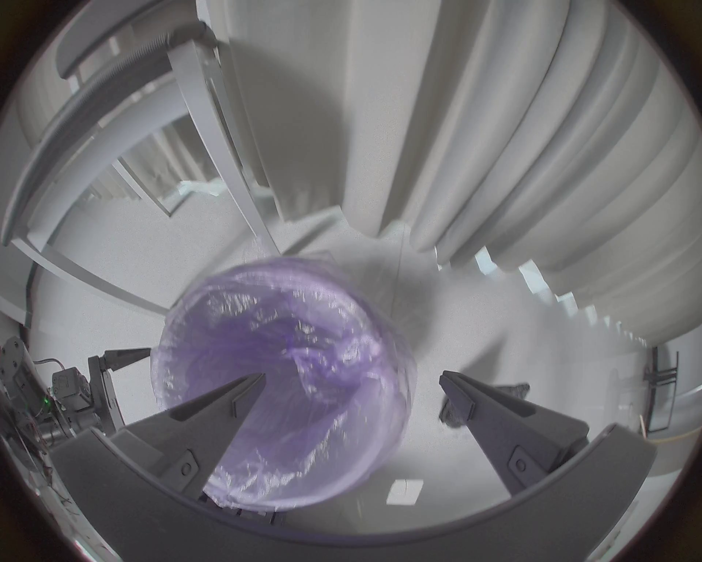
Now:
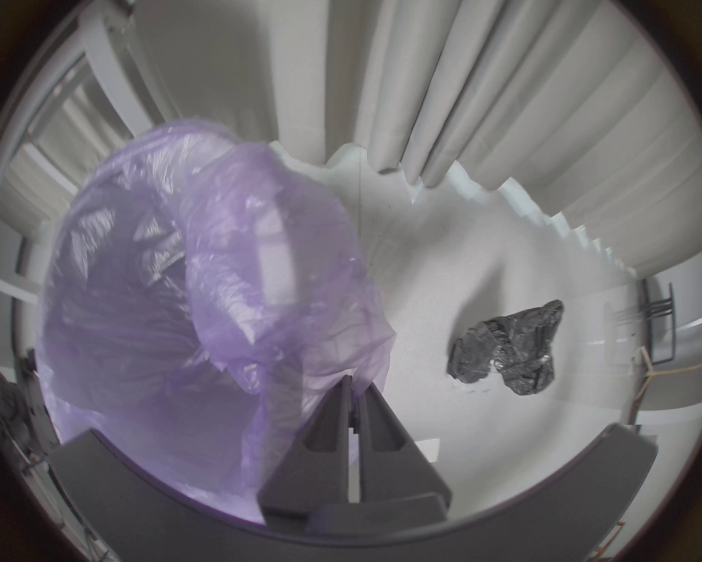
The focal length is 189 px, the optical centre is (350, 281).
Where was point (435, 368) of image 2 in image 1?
[431, 415]
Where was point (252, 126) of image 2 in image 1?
[322, 193]
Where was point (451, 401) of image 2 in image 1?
[439, 441]
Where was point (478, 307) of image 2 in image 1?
[475, 371]
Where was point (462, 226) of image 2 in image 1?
[476, 303]
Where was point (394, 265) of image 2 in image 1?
[416, 330]
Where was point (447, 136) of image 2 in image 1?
[475, 238]
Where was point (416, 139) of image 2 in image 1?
[451, 237]
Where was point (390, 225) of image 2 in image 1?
[418, 297]
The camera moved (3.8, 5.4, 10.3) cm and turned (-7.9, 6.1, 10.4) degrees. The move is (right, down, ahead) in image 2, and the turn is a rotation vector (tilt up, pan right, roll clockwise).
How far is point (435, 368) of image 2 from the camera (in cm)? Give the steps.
Same point in image 1: (431, 415)
Lens distortion: too large to triangulate
Depth by eye: about 27.4 cm
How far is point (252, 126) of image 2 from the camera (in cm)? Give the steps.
Same point in image 1: (322, 193)
Lens distortion: too large to triangulate
Depth by eye: about 27.3 cm
